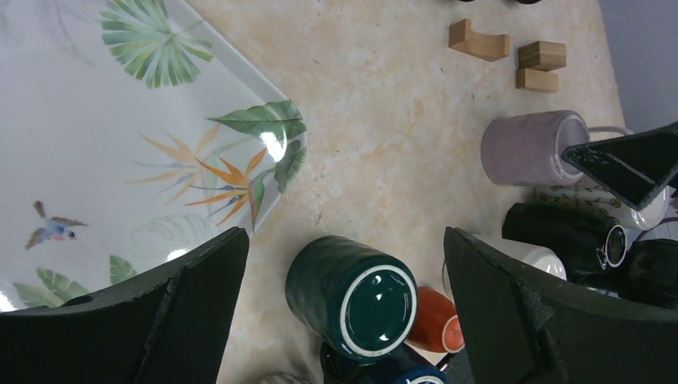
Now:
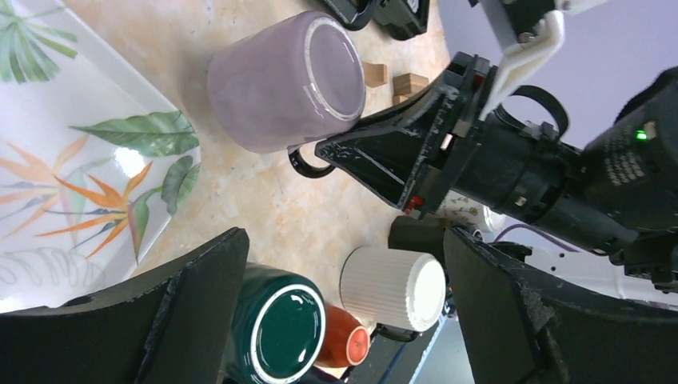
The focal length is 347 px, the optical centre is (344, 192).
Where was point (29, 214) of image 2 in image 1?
[180, 187]
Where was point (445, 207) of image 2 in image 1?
[577, 196]
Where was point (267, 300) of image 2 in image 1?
[357, 277]
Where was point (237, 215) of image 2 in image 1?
[340, 195]
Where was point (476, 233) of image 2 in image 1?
[614, 228]
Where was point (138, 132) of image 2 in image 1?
[257, 120]
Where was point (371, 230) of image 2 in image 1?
[482, 216]
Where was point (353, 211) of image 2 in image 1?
[462, 196]
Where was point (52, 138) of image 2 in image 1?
[194, 128]
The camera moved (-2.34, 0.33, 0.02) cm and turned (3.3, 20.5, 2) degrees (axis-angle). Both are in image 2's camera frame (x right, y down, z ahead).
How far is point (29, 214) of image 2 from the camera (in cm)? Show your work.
In image 1: (180, 187)
Lens distortion: small
Corrected for the turn = (180, 187) rotated by (-3.3, -20.5, -2) degrees = (-13, 219)
Disparity in x = -13 - 29 = -42 px
Pixels from centre = -13 - 344 = -357 px
Depth = (focal length * move right - pixels from centre * move ahead) / disparity = (347 * (-2.34) - (-357) * 0.02) / (-42) = (-811.98 - (-7.14)) / (-42) = -804.84 / (-42) = 19.2 cm
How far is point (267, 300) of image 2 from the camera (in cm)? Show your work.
In image 1: (357, 277)
Lens distortion: small
Corrected for the turn = (357, 277) rotated by (-3.3, -20.5, -2) degrees = (232, 305)
Disparity in x = 232 - 267 = -35 px
Pixels from centre = 232 - 344 = -112 px
Depth = (focal length * move right - pixels from centre * move ahead) / disparity = (347 * (-2.34) - (-112) * 0.02) / (-35) = (-811.98 - (-2.24)) / (-35) = -809.74 / (-35) = 23.1 cm
